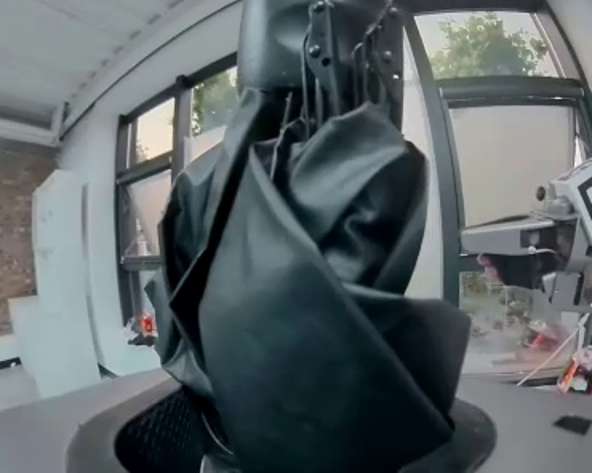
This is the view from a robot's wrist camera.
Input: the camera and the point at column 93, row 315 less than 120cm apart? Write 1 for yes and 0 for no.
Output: 0
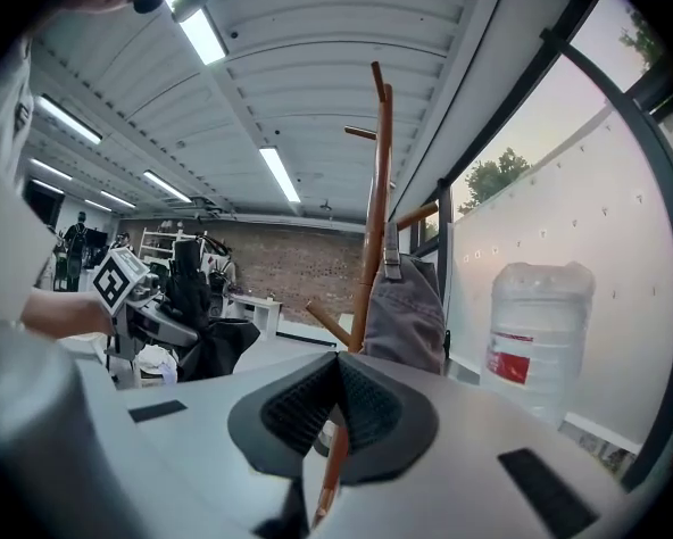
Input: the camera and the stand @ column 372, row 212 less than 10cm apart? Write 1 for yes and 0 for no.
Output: 0
